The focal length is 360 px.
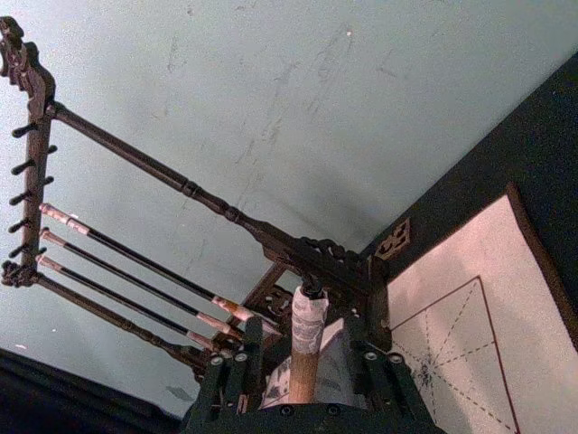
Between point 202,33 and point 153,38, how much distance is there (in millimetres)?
51

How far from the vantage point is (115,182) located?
1.530 feet

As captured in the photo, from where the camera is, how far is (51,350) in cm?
86.5

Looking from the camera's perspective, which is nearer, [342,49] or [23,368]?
[342,49]

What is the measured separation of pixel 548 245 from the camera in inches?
8.06

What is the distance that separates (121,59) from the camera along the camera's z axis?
13.98 inches

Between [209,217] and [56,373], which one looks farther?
[56,373]

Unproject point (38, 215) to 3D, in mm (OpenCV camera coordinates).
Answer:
(-253, -2, 358)

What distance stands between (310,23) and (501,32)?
0.151 meters

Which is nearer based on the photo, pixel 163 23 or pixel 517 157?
pixel 517 157

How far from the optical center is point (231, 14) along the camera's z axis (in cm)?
30.8

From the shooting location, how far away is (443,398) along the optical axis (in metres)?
0.214

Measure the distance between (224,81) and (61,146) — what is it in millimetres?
247

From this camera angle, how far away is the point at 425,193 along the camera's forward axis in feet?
1.200

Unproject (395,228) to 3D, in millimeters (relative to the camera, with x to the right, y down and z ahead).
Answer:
(119, 12, 390)

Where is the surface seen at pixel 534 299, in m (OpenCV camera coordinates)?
(0.136, 0.045, 0.194)

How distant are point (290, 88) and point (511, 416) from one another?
297 millimetres

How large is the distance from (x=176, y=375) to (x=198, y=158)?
61.4cm

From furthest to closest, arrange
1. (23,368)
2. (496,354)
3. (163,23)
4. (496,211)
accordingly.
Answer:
(23,368)
(163,23)
(496,211)
(496,354)

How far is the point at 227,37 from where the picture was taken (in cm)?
32.2

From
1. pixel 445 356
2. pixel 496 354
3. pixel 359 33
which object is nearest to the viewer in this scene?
pixel 496 354

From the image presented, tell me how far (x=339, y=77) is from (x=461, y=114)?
11.5 centimetres

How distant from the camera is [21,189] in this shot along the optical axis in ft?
1.707
